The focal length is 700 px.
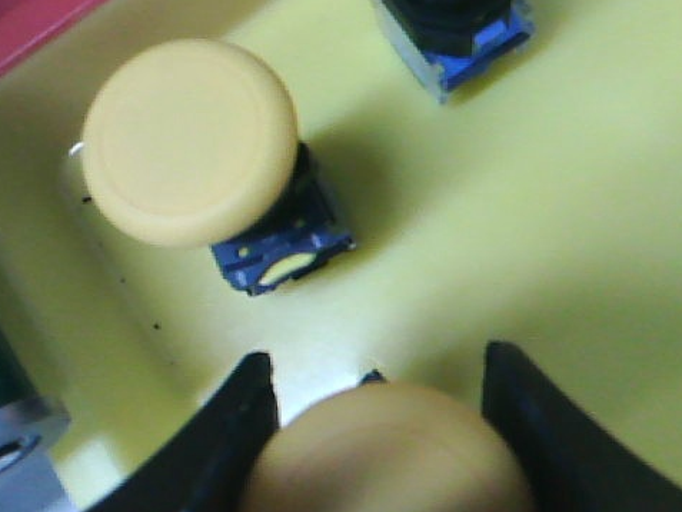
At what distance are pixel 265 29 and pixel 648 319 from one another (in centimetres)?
13.4

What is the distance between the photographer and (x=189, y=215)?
0.119 metres

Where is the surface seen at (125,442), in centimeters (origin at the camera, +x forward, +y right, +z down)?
(16.7, -4.9, 4.2)

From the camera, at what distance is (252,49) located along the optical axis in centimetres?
20.8

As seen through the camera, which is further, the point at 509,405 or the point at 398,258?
the point at 398,258

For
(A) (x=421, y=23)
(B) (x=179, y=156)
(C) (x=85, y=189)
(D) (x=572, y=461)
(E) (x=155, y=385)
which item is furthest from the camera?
(C) (x=85, y=189)

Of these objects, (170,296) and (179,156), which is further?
(170,296)

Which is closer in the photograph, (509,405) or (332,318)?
(509,405)

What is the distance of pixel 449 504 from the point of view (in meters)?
0.086

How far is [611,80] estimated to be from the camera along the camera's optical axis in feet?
0.614

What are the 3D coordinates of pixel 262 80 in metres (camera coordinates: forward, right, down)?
(0.122, -0.014, -0.031)

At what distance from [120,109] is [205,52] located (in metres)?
0.018

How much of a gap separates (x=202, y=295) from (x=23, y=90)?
0.072m

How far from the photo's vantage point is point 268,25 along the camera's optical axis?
0.209 metres

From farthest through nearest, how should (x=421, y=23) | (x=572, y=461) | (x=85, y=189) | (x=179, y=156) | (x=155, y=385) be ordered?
(x=85, y=189), (x=155, y=385), (x=421, y=23), (x=179, y=156), (x=572, y=461)

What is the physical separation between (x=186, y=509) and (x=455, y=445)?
0.033 m

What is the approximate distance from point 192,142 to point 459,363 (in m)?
0.095

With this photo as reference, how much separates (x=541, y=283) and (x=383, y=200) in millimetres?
47

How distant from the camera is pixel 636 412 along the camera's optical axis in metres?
0.172

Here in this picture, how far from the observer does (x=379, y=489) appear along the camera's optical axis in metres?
0.088

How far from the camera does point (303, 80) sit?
0.203m

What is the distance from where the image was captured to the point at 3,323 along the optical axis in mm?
161

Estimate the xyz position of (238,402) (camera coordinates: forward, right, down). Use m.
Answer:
(0.096, -0.014, 0.019)
